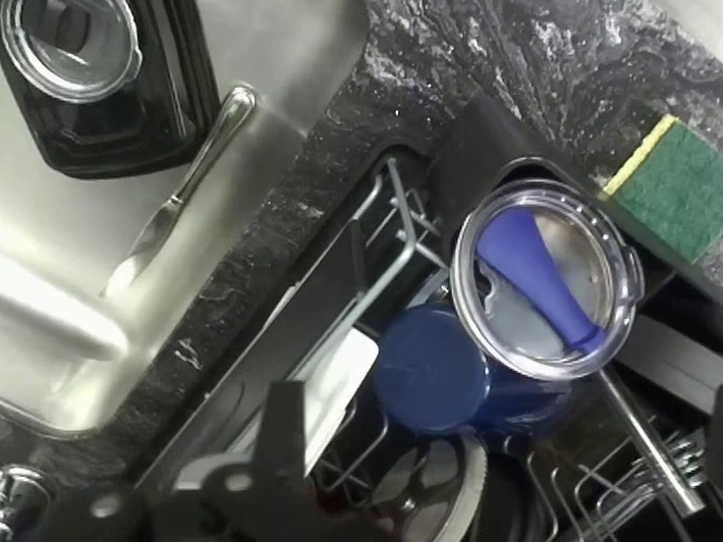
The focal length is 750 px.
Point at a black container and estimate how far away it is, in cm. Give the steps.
Position in the image: (126, 134)
Edge pixels: (4, 73), (199, 22)
Size in the image = sqrt((199 - 4)^2 + (73 - 22)^2) = 202 px
True size ≈ 13.7 cm
Depth = focal length * true size / size in the image = 750 * 13.7 / 202 = 50.9 cm
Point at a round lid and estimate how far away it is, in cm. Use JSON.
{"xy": [63, 12], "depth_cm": 48.7}
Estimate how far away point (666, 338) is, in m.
0.317
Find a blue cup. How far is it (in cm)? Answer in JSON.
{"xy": [448, 392], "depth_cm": 33.7}
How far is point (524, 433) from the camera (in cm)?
41.2
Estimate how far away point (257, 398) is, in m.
0.383
